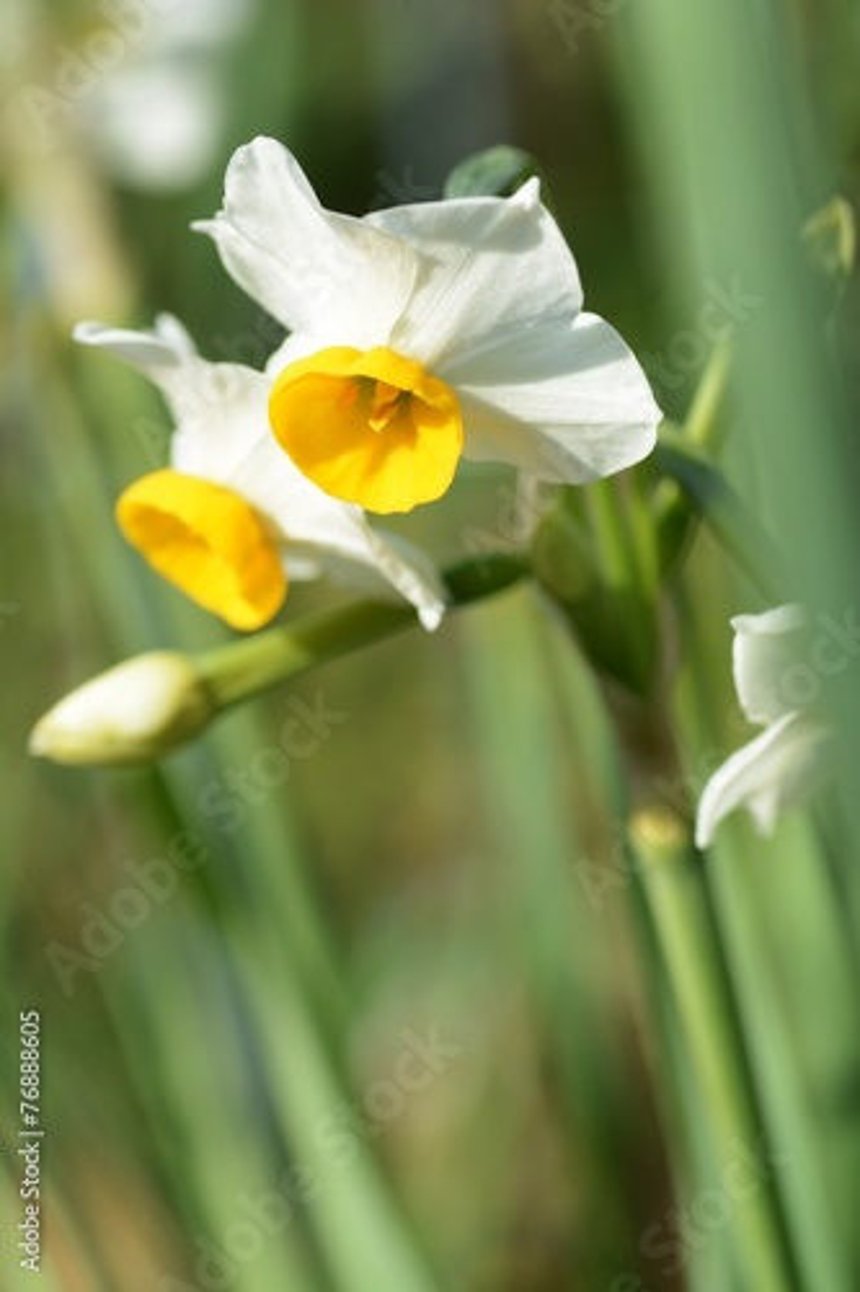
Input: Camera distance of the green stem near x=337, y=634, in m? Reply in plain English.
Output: Seen from the camera, the green stem near x=337, y=634 lies at a depth of 0.227 m.
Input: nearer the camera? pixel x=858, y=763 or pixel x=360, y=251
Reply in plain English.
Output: Of pixel x=858, y=763 and pixel x=360, y=251, nearest the camera position is pixel x=858, y=763.
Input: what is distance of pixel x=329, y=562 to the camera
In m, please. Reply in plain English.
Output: The depth of pixel x=329, y=562 is 0.228 m.
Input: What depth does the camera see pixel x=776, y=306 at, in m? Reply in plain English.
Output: From the lens, pixel x=776, y=306 is about 0.155 m away.
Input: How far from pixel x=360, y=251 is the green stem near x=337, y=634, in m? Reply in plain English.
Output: A straight line from the green stem near x=337, y=634 to pixel x=360, y=251 would be 0.035 m long.
